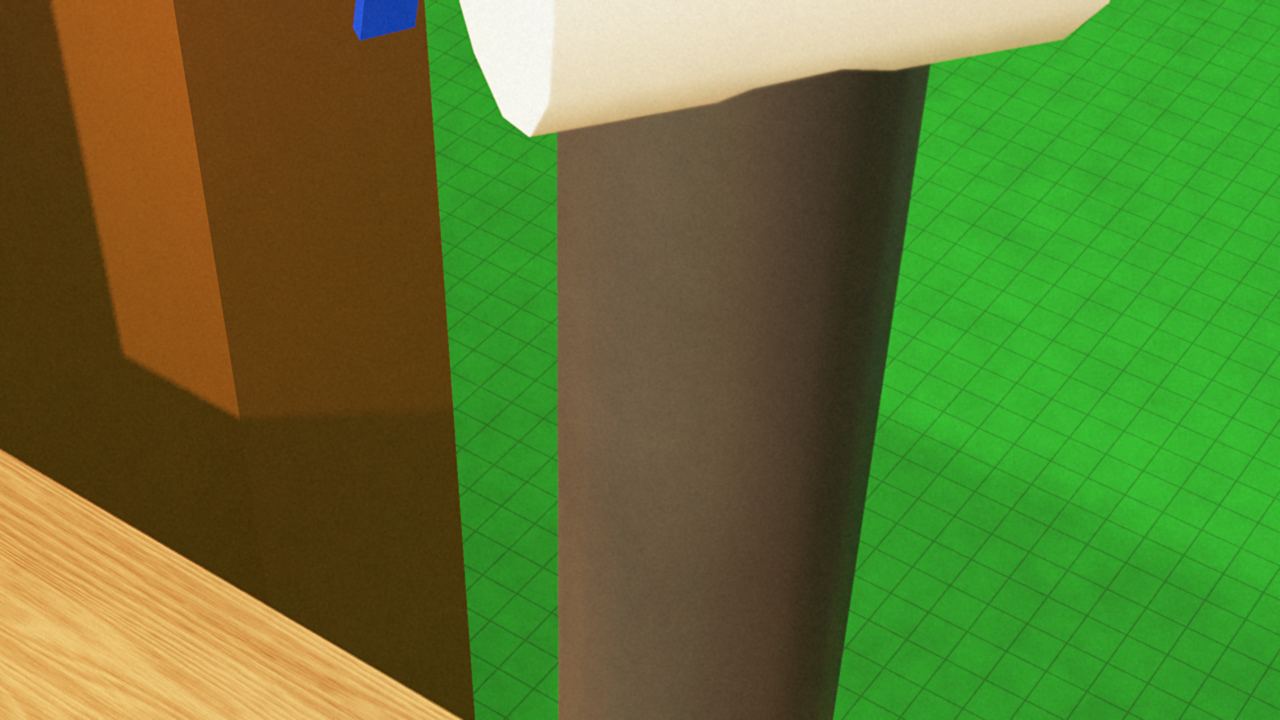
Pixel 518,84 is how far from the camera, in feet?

From the viewpoint of this photo, pixel 518,84 is 1.3 feet away.

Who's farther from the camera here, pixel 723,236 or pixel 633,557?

As for pixel 723,236 and pixel 633,557, the farther away is pixel 633,557.

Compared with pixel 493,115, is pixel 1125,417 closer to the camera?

Yes.

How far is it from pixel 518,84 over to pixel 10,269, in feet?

The straight-line distance between pixel 518,84 and pixel 10,269 is 3.7 feet.

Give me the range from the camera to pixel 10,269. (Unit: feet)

Pixel 10,269 sits 4.7 feet from the camera.

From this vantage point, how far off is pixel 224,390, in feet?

The distance from the camera to pixel 224,390 is 4.5 feet.

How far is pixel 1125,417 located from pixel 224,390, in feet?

Straight-line distance, pixel 1125,417 to pixel 224,390: 3.7 feet.

